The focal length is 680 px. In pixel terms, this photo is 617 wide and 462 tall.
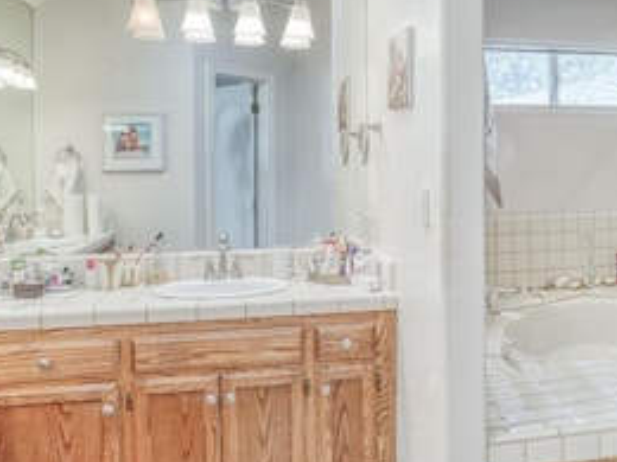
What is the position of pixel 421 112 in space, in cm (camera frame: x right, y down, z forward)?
(37, -38, 211)

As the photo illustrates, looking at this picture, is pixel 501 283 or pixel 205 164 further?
pixel 501 283

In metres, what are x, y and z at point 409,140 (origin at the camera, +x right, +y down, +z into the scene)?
(0.35, -0.31, 2.26)

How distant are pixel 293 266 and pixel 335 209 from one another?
0.31 meters

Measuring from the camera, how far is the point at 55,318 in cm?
251

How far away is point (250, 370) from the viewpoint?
8.40 ft

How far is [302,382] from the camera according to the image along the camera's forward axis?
2574 mm

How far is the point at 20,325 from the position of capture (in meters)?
2.51

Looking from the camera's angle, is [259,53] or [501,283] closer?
[259,53]

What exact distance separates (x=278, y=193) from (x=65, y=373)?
110 centimetres

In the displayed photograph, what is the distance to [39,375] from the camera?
8.28 ft

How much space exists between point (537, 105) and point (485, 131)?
2.07 metres

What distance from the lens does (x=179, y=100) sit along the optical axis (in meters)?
3.06

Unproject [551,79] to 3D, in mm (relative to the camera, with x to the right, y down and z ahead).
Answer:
(1492, -928, 3907)

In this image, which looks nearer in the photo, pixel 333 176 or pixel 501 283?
pixel 333 176

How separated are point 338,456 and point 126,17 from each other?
6.51ft

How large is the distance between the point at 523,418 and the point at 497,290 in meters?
1.71

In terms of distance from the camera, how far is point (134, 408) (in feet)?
8.36

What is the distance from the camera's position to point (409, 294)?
238 centimetres

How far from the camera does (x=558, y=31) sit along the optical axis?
152 inches

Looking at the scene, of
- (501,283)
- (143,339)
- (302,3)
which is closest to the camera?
(143,339)

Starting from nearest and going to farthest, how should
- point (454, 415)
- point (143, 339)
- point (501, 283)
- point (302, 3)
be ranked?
point (454, 415) → point (143, 339) → point (302, 3) → point (501, 283)

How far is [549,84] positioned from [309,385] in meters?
2.45
